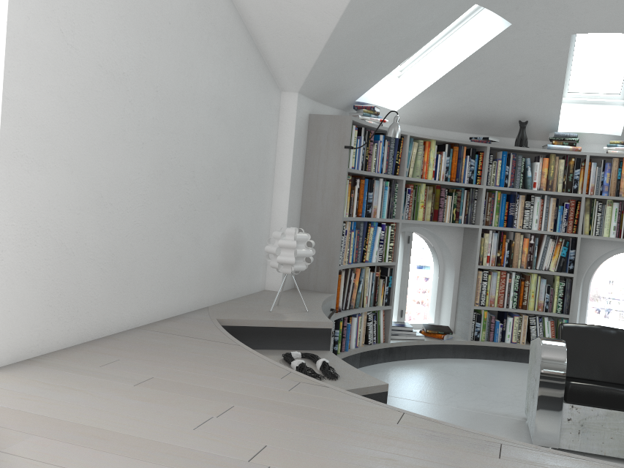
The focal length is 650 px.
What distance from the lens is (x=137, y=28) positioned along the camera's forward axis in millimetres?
3045

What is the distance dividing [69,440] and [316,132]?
138 inches

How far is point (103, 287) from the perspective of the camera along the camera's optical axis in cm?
302

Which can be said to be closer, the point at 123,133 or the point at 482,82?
the point at 123,133

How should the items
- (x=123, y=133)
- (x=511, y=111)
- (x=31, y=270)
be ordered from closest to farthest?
1. (x=31, y=270)
2. (x=123, y=133)
3. (x=511, y=111)

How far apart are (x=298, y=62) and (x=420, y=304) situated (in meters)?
23.1

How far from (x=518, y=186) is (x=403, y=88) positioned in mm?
1463

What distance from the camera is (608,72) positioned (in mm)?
17778

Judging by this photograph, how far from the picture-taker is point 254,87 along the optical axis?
432 centimetres

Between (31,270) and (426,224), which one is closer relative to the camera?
(31,270)

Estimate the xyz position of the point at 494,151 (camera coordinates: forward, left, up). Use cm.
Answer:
(638, -182, 82)

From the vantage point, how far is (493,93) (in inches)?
230

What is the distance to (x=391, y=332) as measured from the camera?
6.02 meters

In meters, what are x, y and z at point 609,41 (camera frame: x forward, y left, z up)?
(17.76, -8.27, 5.37)

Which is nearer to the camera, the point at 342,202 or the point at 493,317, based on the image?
the point at 342,202

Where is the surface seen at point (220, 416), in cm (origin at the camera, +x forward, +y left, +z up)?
(214, 30, -60)

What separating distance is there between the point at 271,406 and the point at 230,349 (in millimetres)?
786

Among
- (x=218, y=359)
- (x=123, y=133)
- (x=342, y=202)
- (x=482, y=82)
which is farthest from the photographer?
(x=482, y=82)

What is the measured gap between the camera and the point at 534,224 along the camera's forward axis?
617cm

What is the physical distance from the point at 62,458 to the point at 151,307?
5.58 ft

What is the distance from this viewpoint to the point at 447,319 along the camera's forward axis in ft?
21.4

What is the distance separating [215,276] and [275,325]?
56cm

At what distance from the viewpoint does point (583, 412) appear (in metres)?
3.87
